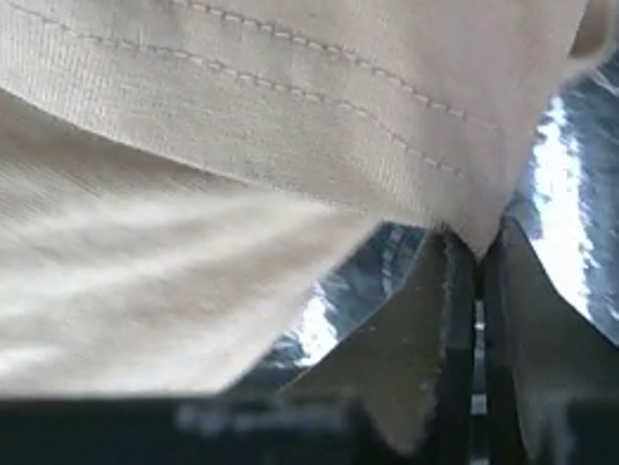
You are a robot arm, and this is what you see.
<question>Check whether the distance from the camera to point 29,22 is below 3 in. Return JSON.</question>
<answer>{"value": false}</answer>
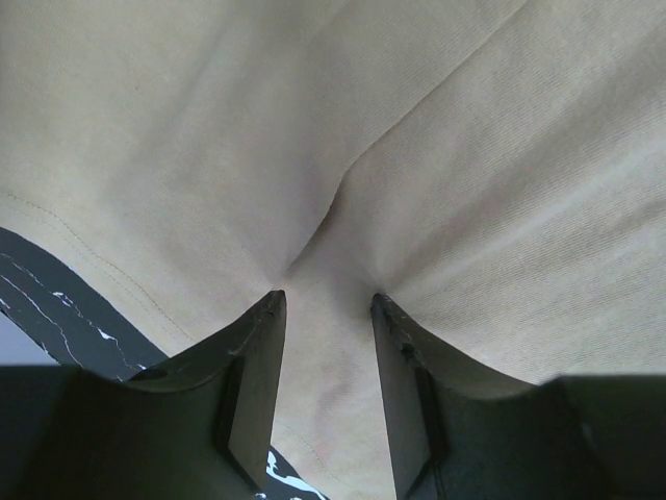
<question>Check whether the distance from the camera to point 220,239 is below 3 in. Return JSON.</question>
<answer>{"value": false}</answer>
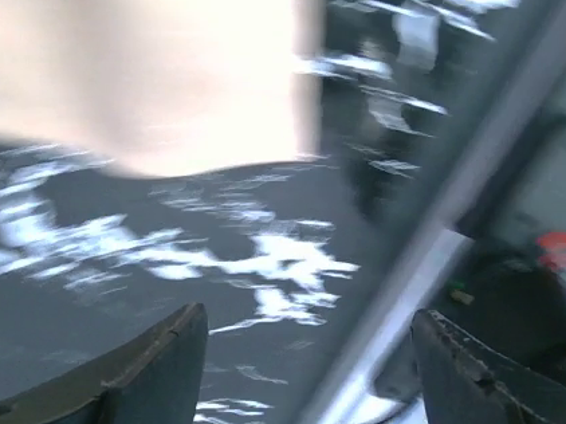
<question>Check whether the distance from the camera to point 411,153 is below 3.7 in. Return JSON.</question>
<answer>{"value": false}</answer>
